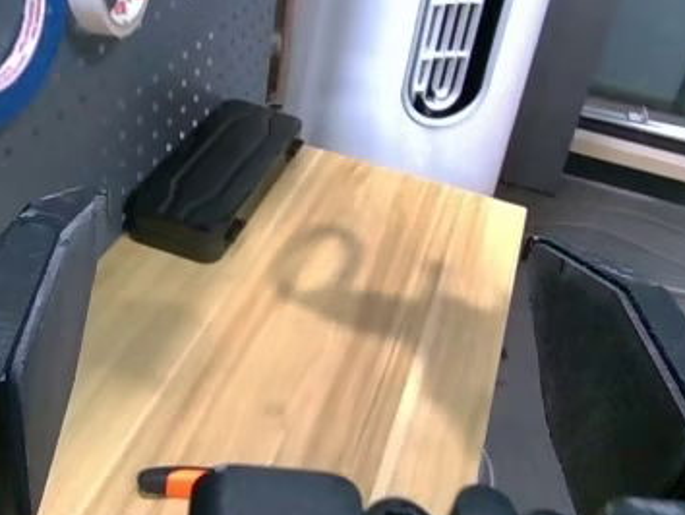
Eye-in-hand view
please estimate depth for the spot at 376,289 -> 54.9 cm
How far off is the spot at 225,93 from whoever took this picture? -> 65.4 cm
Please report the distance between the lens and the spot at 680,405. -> 9.1 cm
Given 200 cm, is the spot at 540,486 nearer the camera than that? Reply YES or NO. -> YES
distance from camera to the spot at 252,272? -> 55.5 cm
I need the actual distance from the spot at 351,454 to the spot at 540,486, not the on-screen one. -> 80.9 cm
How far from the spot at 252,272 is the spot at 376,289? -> 9.0 cm
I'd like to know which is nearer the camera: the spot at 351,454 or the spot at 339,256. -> The spot at 351,454
